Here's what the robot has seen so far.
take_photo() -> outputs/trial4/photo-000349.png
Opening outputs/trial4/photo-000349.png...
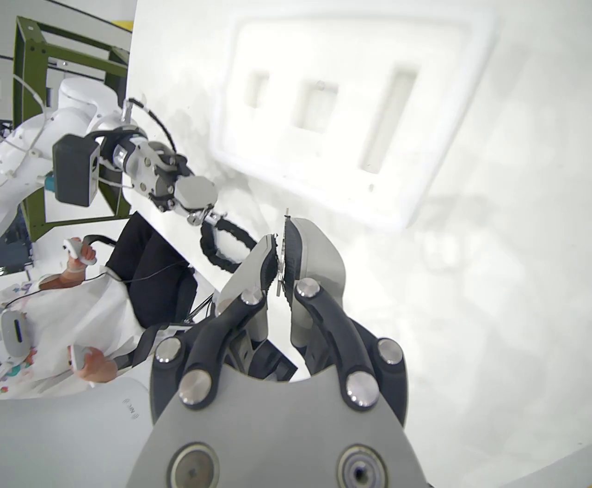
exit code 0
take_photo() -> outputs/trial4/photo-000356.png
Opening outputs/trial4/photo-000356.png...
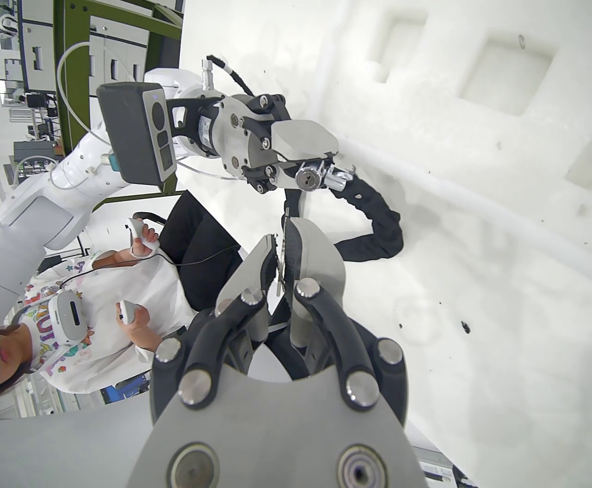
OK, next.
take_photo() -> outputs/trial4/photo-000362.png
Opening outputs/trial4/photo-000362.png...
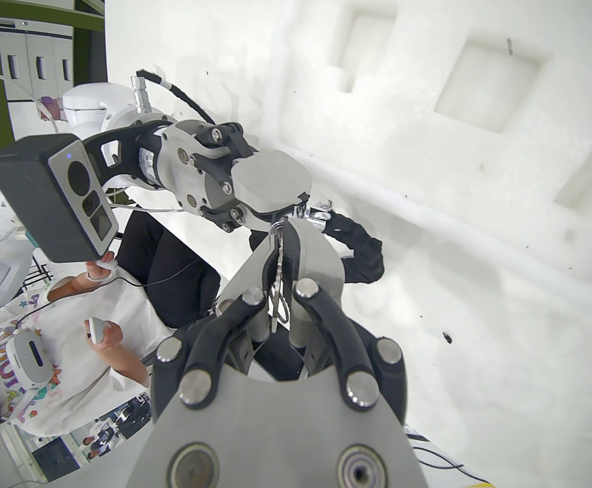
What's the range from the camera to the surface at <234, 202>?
16.6 cm
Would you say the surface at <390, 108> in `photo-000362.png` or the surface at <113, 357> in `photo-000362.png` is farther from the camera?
The surface at <113, 357> in `photo-000362.png`
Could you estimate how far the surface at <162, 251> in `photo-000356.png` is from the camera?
78.7 cm
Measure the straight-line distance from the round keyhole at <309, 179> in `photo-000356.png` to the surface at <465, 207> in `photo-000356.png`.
14.0 cm
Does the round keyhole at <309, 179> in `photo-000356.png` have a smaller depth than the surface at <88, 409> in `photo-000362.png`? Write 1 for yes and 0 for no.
1
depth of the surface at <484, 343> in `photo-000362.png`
21.5 cm
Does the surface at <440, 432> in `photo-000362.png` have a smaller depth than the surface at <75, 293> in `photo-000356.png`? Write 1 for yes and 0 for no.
1
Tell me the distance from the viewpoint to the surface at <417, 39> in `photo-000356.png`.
17.4 cm
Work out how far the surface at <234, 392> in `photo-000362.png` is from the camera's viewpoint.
5.6 cm
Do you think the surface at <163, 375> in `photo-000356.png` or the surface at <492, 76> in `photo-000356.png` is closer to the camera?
The surface at <163, 375> in `photo-000356.png`
